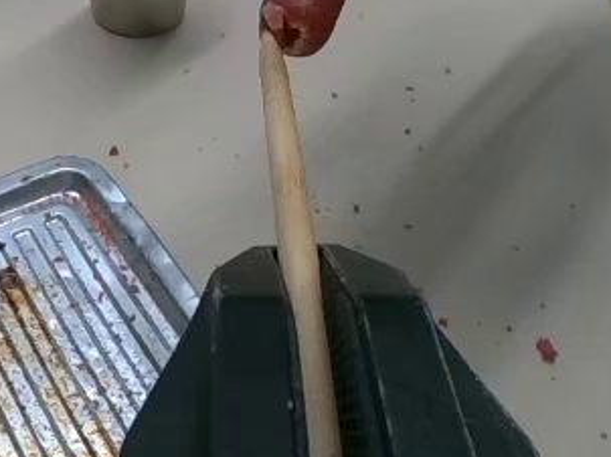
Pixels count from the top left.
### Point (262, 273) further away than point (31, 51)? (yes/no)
No

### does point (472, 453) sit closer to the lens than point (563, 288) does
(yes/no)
Yes

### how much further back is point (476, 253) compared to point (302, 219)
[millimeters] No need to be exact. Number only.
219

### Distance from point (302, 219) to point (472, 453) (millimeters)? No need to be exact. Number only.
40

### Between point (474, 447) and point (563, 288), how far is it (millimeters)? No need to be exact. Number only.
258

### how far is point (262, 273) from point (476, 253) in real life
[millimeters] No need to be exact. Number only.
242

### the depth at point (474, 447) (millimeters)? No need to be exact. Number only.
66

